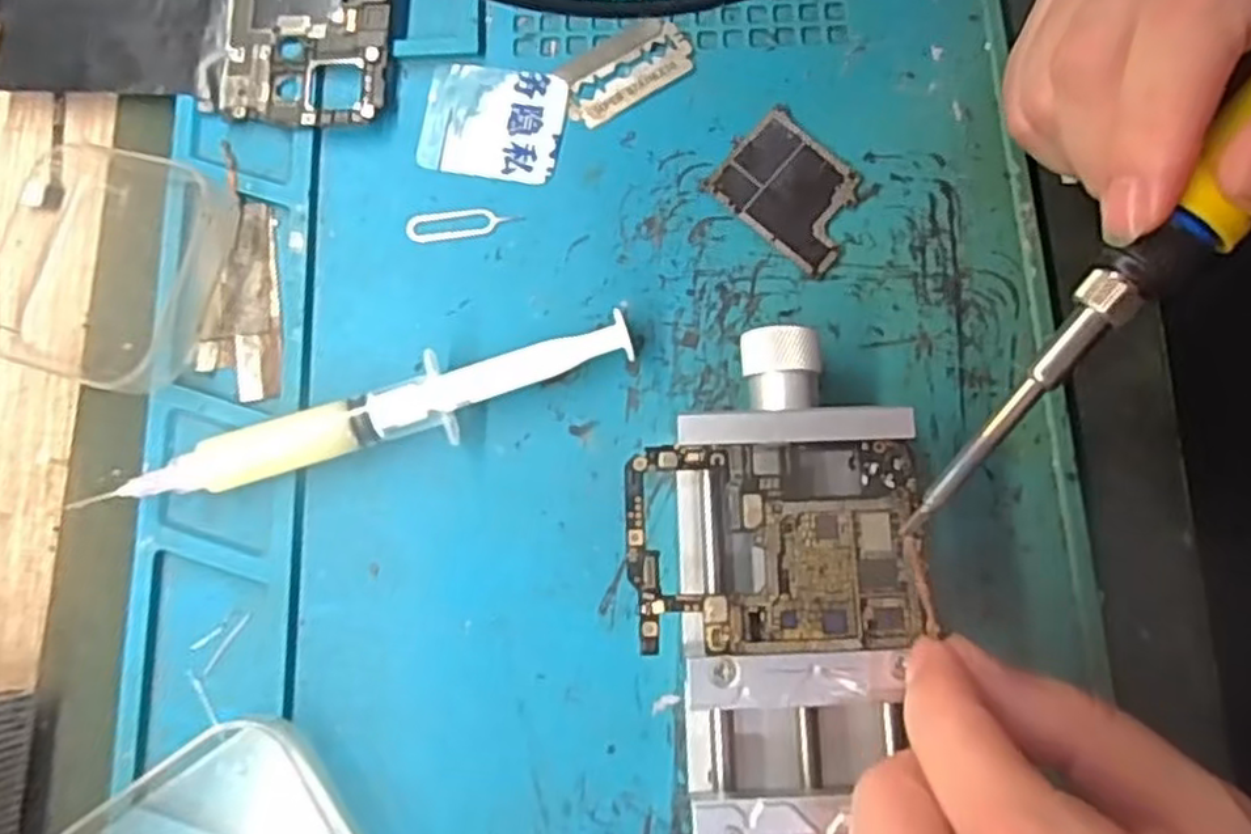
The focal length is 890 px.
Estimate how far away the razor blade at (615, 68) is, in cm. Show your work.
Opposite edges: (567, 112), (690, 40)
Real size ≈ 4.3 cm
Apparent size = √((690 - 567)² + (112 - 40)²) = 143 px
Depth = focal length × real size / apparent size = 890 × 4.3 / 143 = 26.8 cm
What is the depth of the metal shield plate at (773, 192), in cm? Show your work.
Opposite edges: (726, 158), (839, 258)
Real size ≈ 4.4 cm
Apparent size = √((839 - 726)² + (258 - 158)²) = 151 px
Depth = focal length × real size / apparent size = 890 × 4.4 / 151 = 25.9 cm
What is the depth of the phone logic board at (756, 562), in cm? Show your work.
Opposite edges: (624, 558), (906, 560)
Real size ≈ 6.5 cm
Apparent size = √((906 - 624)² + (560 - 558)²) = 282 px
Depth = focal length × real size / apparent size = 890 × 6.5 / 282 = 20.5 cm
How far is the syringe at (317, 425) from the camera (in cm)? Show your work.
Opposite edges: (68, 506), (627, 316)
Real size ≈ 15.5 cm
Apparent size = √((627 - 68)² + (506 - 316)²) = 590 px
Depth = focal length × real size / apparent size = 890 × 15.5 / 590 = 23.4 cm
